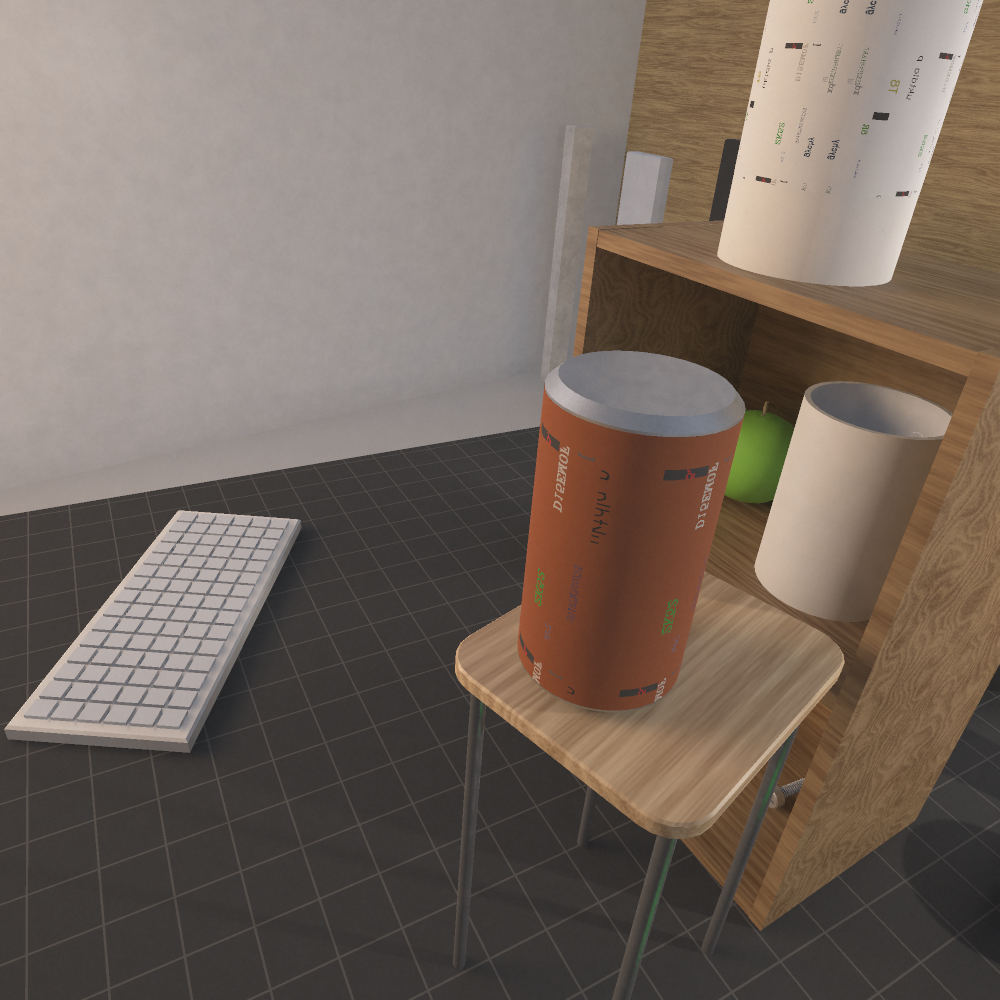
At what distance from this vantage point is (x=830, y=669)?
31.1 cm

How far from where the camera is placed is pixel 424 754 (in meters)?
0.546

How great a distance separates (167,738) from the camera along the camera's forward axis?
1.727 ft

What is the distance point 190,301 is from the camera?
2710mm

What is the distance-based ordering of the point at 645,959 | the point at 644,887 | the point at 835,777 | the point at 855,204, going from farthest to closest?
the point at 645,959 > the point at 835,777 > the point at 855,204 > the point at 644,887

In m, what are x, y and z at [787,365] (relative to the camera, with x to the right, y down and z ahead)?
(0.207, -0.097, 0.536)

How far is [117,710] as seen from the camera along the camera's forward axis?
541 millimetres

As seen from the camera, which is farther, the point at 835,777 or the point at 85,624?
the point at 85,624

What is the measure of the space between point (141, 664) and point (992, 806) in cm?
64.7

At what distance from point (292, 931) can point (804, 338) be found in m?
0.500

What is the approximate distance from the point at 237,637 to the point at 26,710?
0.153 m

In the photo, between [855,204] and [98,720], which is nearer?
[855,204]

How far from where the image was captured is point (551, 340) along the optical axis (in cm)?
369.0

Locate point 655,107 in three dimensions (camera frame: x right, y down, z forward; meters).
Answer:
(0.734, -1.852, 3.507)

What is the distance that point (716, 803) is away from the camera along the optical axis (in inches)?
9.80

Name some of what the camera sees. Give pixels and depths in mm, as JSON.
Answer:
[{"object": "keyboard", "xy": [162, 638], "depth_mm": 609}, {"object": "can", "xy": [622, 523], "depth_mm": 235}]

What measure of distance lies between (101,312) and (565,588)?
2.756 meters

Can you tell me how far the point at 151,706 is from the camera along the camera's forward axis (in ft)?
1.801
